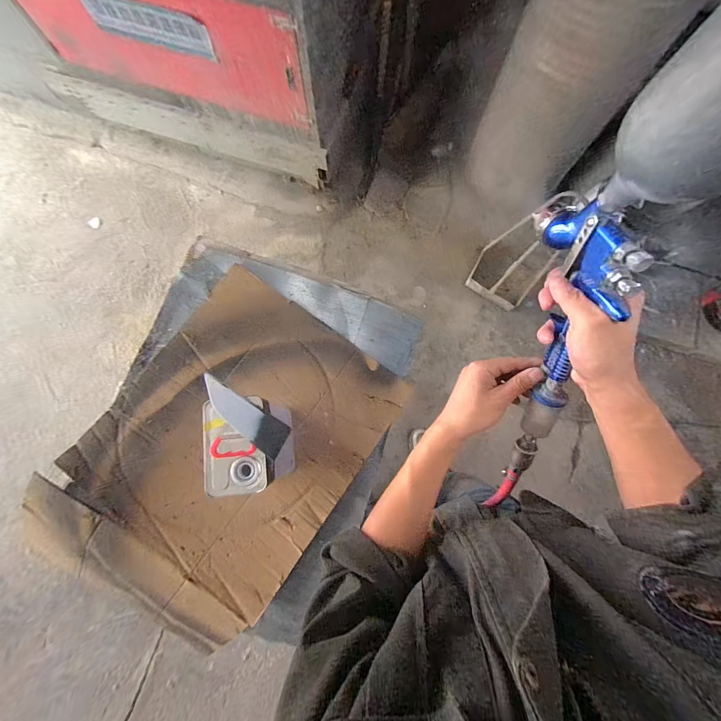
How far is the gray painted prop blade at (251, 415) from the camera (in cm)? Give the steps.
Edges: (204, 378), (290, 435)
Real span ≈ 18.3 cm
Span in pixels = √((290 − 204)² + (435 − 378)²) = 103 px
Focal length ≈ 320 px
Depth = focal length × real span / span in pixels = 320 × 18.3 / 103 = 56.9 cm
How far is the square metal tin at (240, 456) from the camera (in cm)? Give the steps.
Edges: (248, 396), (248, 495)
Real span ≈ 21.5 cm
Span in pixels = 495 − 396 = 99 px
Depth = focal length × real span / span in pixels = 320 × 21.5 / 99 = 69.5 cm
